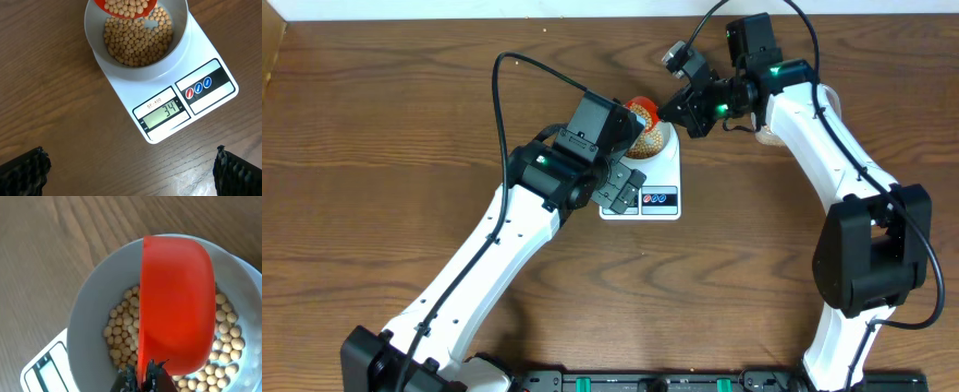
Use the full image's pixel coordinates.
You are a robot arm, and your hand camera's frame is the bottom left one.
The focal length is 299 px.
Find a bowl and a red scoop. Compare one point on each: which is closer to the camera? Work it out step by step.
Bowl: pixel (86, 321), depth ≈ 20.4 cm
Red scoop: pixel (178, 303), depth ≈ 11.6 cm
Depths: 11.6 < 20.4
Closer to the camera: red scoop
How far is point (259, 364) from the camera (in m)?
0.150
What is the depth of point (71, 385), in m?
0.250
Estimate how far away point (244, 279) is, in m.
0.164
